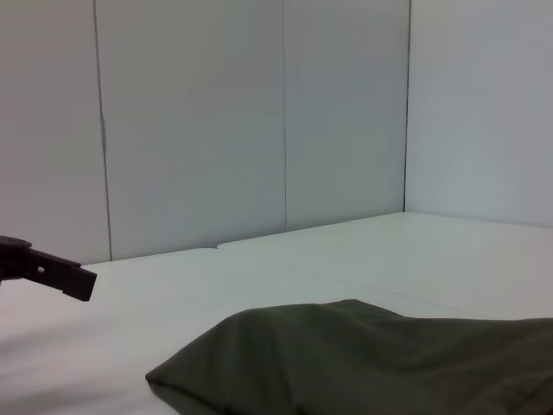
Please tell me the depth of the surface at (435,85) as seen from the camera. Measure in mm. 1242 mm.
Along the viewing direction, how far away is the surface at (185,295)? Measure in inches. I'd say 26.2 in.
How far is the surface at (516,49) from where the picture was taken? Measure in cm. I'd estimate 108.9 cm.
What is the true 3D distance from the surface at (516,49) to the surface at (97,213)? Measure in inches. That's roughly 34.8 in.
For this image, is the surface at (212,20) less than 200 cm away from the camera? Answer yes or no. yes
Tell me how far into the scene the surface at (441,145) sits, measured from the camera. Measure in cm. It's roughly 124.1 cm from the lens.
